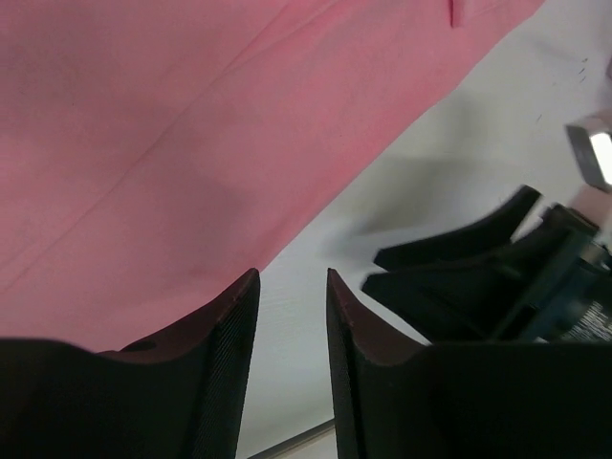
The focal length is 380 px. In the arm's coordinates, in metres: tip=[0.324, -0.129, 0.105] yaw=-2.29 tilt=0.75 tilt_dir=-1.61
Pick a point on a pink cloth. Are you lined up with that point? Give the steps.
Pink cloth: at (179, 133)
Going straight down, the gripper lands at: (202, 205)
Gap right in the picture ≈ -0.009 m
Gap up in the picture ≈ 0.042 m
Picture right, in the arm's axes = (cos(yaw), sin(yaw)) = (cos(-2.29), sin(-2.29)) = (-0.659, -0.752)
Picture up, in the arm's axes = (-sin(yaw), cos(yaw)) = (0.752, -0.659)
Move = gap right × picture right + gap up × picture up = -0.009 × (-0.659, -0.752) + 0.042 × (0.752, -0.659) = (0.038, -0.021) m
New position = tip + move = (0.324, -0.129) + (0.038, -0.021) = (0.362, -0.150) m
Length of the move = √(0.038² + (-0.021)²) = 0.043 m
Lined up (within 0.02 m)? 0.043 ≥ 0.02, so no
